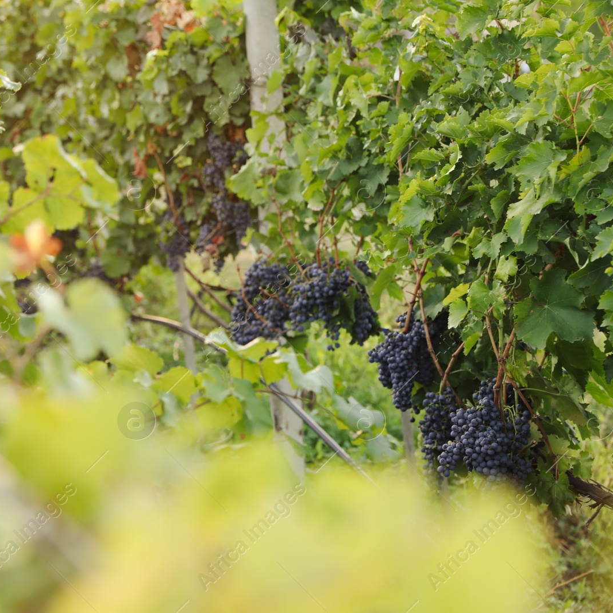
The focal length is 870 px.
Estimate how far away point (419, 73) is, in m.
1.81
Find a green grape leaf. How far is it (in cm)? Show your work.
Location: (553, 312)
Opposite edges: (516, 312), (592, 312)
Span in the image = 592 - 516 = 76 px
True span ≈ 13.0 cm
Distance = focal length · true span / span in the image = 870 · 13.0 / 76 = 148.8 cm
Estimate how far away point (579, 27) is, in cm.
145.8
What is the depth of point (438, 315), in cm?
179.1
